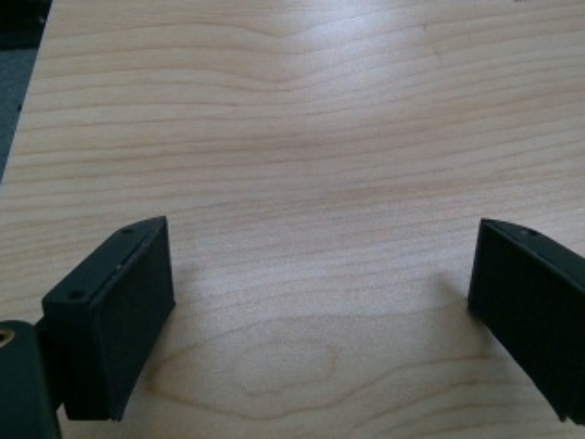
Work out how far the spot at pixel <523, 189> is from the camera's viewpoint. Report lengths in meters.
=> Around 0.120 meters.
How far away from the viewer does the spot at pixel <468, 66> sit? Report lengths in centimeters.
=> The spot at pixel <468, 66> sits about 14.5 centimeters away.
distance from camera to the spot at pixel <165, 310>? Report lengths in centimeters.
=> Around 9.6 centimeters.
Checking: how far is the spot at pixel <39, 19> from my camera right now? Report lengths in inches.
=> I'd say 48.5 inches.
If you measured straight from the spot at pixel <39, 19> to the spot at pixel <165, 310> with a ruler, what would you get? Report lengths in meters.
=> My estimate is 1.521 meters.
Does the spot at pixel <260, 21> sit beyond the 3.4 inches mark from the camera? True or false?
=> true
